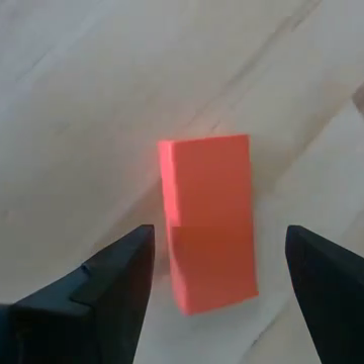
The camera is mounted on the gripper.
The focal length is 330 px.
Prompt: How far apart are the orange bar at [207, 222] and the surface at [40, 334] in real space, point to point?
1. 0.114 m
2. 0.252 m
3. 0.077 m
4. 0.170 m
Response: 3

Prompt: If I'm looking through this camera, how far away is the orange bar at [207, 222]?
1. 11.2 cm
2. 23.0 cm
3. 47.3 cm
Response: 1

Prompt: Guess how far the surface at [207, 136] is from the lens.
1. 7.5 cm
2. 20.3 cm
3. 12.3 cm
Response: 3

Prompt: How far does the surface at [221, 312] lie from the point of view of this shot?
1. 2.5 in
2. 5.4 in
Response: 2

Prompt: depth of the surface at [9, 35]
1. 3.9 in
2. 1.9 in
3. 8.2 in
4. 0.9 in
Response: 1

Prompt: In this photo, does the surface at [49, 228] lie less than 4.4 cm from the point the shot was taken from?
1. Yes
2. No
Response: 2

